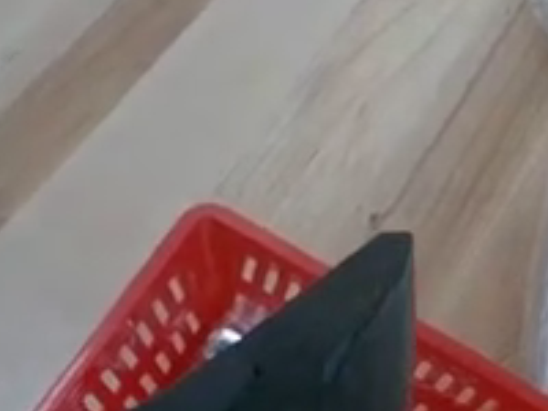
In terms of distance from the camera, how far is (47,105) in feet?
1.060

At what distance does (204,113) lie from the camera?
32.4cm

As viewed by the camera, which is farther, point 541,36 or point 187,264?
point 541,36

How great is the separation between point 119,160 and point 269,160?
49 millimetres

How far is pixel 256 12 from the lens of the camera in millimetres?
341

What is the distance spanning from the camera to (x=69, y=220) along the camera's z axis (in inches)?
12.11

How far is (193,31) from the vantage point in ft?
1.105

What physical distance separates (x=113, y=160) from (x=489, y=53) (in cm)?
14.4

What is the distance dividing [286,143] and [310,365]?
0.252 m

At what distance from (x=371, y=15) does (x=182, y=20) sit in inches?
2.77

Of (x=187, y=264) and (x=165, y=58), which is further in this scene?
(x=165, y=58)

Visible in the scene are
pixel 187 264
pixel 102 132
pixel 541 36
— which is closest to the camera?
pixel 187 264

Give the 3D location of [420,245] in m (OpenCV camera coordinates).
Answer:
(0.051, 0.014, 0.309)

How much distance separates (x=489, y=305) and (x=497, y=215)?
1.33 inches

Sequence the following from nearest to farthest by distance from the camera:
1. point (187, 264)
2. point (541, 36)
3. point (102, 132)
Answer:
point (187, 264)
point (102, 132)
point (541, 36)

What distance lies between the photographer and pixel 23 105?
0.323 m

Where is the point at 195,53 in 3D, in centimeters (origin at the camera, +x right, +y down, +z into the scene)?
(-2.7, -5.5, 33.3)

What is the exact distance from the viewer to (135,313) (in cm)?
24.3

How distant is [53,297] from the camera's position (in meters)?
0.298

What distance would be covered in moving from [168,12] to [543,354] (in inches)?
7.18

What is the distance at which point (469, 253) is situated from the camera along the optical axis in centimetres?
30.8

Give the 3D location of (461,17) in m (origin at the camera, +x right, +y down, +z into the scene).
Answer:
(0.074, -0.075, 0.345)
